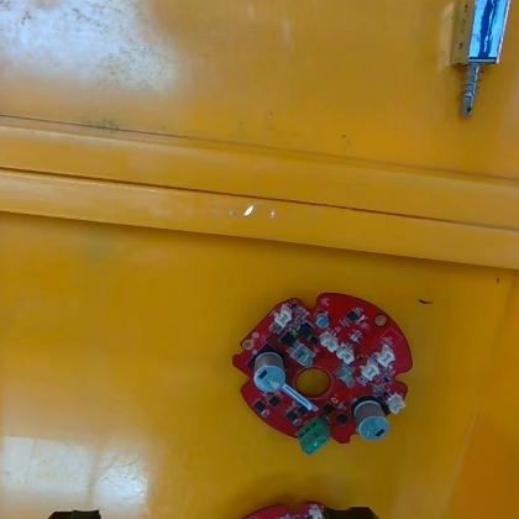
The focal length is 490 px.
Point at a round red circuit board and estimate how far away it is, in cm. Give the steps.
Pixel: (366, 334)
Edges: (254, 409), (394, 322)
Size in pixels = √((394 - 254)² + (409 - 322)²) = 165 px
True size ≈ 9.0 cm
Depth = focal length × true size / size in pixels = 490 × 9.0 / 165 = 26.7 cm
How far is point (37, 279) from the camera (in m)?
0.253
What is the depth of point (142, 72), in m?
0.228
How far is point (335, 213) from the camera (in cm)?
18.4
